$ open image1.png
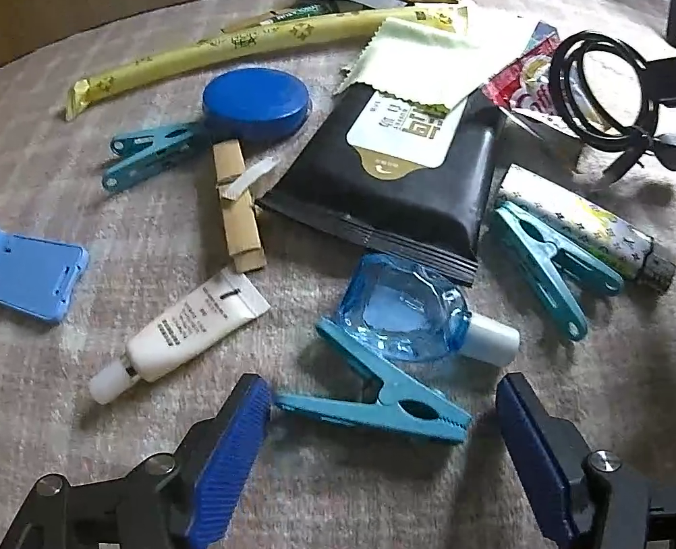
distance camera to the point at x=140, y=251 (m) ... 0.154
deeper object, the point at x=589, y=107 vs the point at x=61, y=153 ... point at x=61, y=153
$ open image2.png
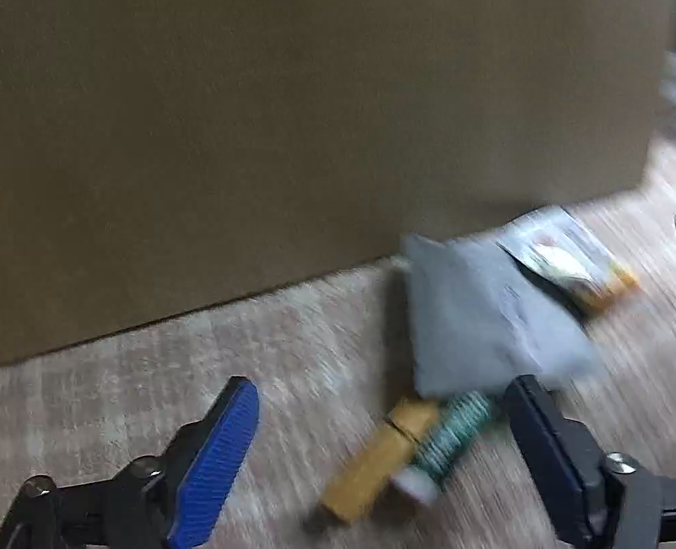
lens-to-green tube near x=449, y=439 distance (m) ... 0.125
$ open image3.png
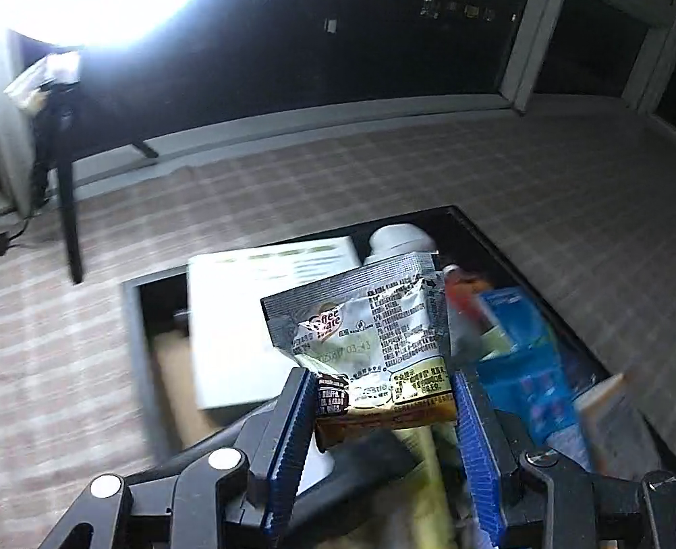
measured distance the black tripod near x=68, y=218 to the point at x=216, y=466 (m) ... 0.355
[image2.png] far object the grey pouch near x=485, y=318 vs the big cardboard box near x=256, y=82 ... grey pouch
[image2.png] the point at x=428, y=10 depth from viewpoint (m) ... 0.116
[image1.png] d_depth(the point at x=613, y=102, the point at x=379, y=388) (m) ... 0.071
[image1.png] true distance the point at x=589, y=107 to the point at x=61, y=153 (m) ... 0.275
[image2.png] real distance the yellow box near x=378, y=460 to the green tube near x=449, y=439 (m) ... 0.024
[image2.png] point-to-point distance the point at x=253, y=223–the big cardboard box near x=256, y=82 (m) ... 0.053
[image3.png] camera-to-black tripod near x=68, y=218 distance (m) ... 0.330
